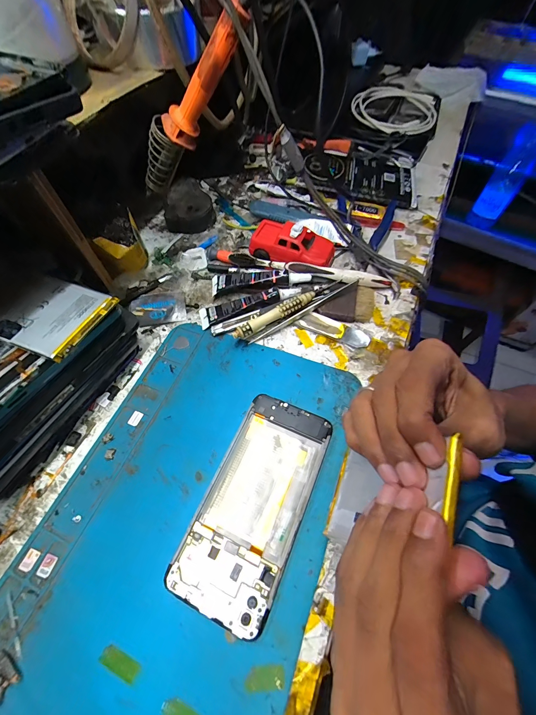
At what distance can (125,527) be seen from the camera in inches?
8.33

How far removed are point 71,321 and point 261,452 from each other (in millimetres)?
172

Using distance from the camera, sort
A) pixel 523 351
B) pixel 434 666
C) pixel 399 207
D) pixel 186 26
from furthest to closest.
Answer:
pixel 523 351 > pixel 399 207 > pixel 186 26 > pixel 434 666

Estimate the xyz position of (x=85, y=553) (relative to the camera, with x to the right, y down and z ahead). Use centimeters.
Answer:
(-12.9, 13.8, 20.5)

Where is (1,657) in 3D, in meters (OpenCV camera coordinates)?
(-0.162, 0.182, 0.177)

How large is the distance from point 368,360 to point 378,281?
9.6 cm

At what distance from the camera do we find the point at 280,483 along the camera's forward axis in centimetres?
22.1

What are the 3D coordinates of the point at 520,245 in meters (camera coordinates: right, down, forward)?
(0.761, -0.337, 0.876)

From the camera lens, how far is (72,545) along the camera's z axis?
207mm

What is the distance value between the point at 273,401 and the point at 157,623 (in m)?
0.165

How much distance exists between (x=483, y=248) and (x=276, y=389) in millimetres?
1028

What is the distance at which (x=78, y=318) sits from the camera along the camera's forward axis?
212 mm

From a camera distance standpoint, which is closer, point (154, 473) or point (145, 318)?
point (154, 473)

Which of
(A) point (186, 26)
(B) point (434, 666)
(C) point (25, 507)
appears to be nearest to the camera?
(B) point (434, 666)

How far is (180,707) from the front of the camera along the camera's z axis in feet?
0.547

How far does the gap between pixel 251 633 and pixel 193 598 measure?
41 mm

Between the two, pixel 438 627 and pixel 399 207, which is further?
pixel 399 207

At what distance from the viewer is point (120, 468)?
232mm

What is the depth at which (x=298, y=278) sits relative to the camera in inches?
12.15

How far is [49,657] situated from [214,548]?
11.3cm

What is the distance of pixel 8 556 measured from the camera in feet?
0.674

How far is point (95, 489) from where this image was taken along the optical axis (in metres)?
0.225
